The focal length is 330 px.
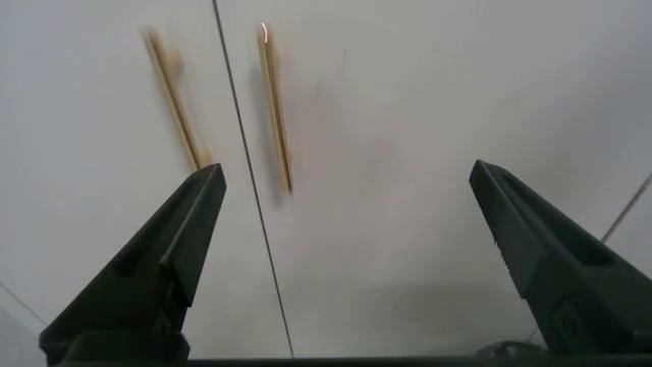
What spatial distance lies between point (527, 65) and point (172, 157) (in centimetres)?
30.9

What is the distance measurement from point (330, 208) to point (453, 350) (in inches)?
15.62

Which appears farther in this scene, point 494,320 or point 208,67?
point 494,320

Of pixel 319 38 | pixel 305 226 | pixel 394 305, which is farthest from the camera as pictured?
pixel 394 305

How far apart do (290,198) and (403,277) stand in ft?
0.645

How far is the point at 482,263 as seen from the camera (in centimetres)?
41.5

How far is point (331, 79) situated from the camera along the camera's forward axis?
0.263 metres

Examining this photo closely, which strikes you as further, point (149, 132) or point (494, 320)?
point (494, 320)

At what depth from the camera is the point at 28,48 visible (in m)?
0.242

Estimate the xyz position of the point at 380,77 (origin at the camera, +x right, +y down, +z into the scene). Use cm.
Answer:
(4.3, -8.5, 26.2)

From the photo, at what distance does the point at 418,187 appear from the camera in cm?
33.5

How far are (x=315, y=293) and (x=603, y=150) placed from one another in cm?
35.9

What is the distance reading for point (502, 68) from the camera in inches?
10.19

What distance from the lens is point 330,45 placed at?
0.809 ft

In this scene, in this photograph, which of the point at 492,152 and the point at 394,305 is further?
the point at 394,305

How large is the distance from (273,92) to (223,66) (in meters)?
0.046

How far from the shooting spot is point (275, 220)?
1.190 feet

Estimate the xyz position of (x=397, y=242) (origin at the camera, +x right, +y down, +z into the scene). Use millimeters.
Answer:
(84, 64, 388)

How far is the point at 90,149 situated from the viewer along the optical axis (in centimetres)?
29.8

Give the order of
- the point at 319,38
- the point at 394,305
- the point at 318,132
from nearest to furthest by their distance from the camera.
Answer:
1. the point at 319,38
2. the point at 318,132
3. the point at 394,305

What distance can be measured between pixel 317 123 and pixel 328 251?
17.1cm

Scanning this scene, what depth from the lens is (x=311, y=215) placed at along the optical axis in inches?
14.14

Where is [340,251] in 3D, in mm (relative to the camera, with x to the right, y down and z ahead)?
(18, 77, 398)
